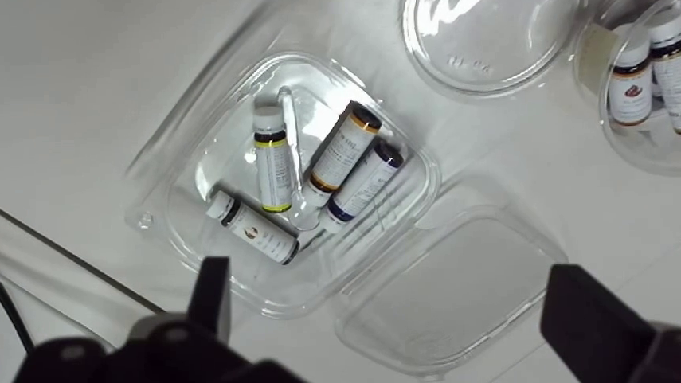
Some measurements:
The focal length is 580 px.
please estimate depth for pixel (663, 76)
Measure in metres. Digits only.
0.382
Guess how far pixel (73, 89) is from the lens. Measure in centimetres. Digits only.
42.0
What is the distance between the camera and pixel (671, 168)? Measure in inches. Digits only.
16.9
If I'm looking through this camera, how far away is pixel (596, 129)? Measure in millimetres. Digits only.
443
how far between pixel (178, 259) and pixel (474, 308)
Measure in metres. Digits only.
0.259
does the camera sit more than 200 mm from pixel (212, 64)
yep
